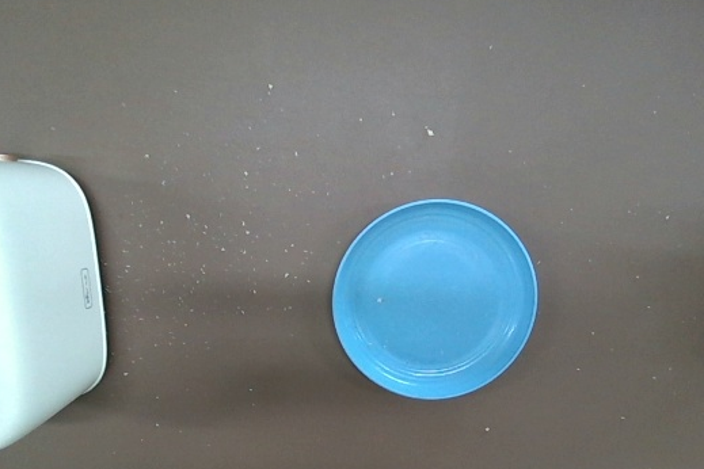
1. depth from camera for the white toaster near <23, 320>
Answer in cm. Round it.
Somewhere near 39 cm.
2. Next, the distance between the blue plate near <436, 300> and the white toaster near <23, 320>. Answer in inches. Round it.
Close to 14 in.
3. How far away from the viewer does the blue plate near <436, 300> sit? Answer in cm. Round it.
The depth is 53 cm.
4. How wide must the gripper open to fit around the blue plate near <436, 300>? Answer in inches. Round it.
The blue plate near <436, 300>: about 8 in.
